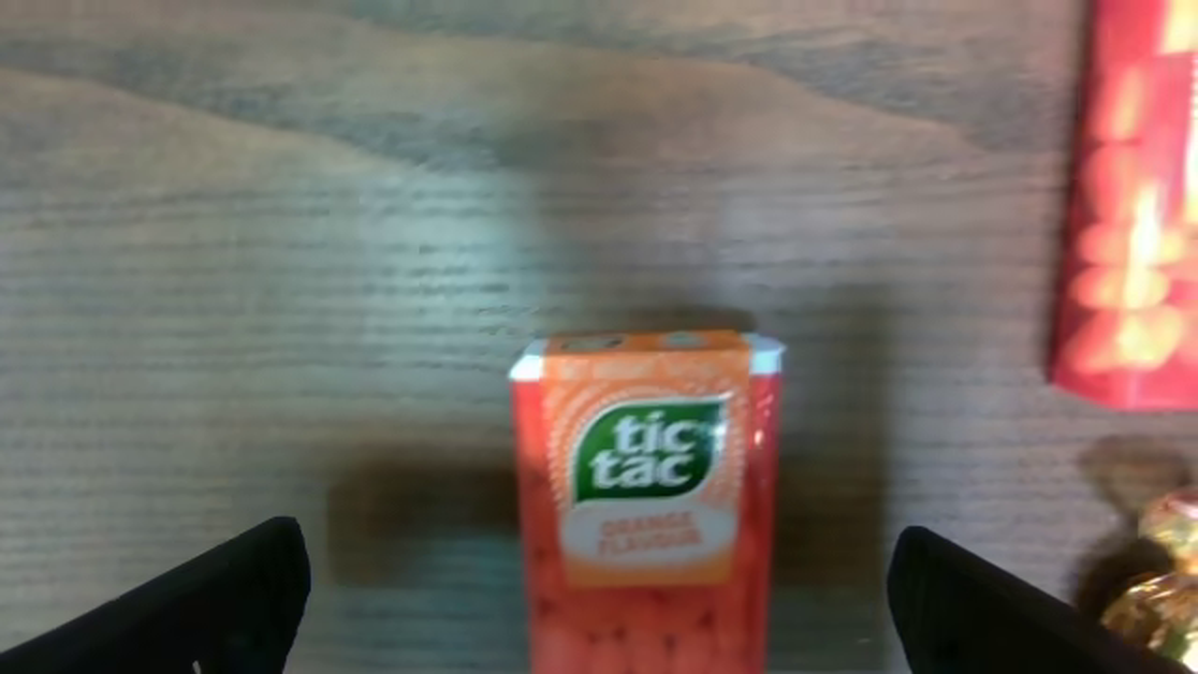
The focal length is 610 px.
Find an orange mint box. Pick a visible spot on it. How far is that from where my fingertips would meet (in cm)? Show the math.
Where the fingertips would meet: at (587, 563), depth ≈ 9.6 cm
Orange mint box: at (646, 489), depth ≈ 8.7 cm
Ahead = object depth - fingertip depth = 8.7 - 9.6 = -0.9 cm
Right of the fingertips ≈ 0.9 cm
Down from the fingertips ≈ -1.4 cm
Straight-line distance = sqrt(ahead^2 + right^2 + down^2) = sqrt((-0.9)^2 + 0.9^2 + (-1.4)^2) = 1.9 cm
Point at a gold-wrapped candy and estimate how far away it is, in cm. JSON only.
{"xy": [1161, 581], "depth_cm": 9.7}
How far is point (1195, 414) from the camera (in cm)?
9.8
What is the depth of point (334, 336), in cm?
10.1
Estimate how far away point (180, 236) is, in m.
0.099
